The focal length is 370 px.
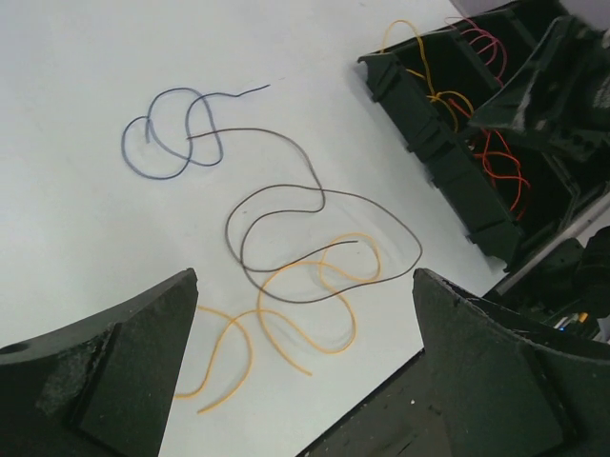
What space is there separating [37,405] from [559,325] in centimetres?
56.4

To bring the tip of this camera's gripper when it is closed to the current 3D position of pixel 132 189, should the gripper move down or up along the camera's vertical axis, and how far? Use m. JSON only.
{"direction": "up", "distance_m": 0.064}

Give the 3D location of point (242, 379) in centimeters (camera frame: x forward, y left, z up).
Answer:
(37.8, 6.7, -15.1)

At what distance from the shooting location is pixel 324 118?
50.6 cm

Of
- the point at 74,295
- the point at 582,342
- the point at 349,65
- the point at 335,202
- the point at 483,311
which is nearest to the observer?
the point at 582,342

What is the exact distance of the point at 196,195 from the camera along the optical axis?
0.428 metres

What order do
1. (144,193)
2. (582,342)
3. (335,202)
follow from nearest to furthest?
(582,342), (144,193), (335,202)

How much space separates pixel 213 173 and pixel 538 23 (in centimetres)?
60.5

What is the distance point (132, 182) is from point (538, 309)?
0.527 metres

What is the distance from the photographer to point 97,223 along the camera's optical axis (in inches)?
15.41

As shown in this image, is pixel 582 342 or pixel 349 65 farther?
pixel 349 65

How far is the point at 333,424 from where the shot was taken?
38.8 cm

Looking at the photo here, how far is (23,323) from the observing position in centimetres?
34.7

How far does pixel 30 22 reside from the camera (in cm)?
44.4

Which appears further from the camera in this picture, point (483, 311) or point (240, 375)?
point (240, 375)

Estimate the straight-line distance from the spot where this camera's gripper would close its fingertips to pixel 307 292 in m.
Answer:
0.280

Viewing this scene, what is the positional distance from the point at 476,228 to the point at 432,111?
0.162m

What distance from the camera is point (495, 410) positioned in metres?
0.085

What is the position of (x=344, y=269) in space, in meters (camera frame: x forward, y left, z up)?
(0.445, -0.043, -0.046)

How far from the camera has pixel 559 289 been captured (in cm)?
45.6

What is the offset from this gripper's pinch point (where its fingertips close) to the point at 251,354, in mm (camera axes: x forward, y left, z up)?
(239, 58, -111)

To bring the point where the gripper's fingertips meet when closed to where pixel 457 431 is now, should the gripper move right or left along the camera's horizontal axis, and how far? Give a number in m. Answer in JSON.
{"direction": "right", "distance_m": 0.045}

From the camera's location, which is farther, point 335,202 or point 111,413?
point 335,202

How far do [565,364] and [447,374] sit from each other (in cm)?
5.6

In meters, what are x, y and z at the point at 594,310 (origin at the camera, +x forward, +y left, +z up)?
(0.416, -0.323, -0.090)

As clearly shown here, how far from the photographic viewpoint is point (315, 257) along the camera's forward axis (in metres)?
0.440

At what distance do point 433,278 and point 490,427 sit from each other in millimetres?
51
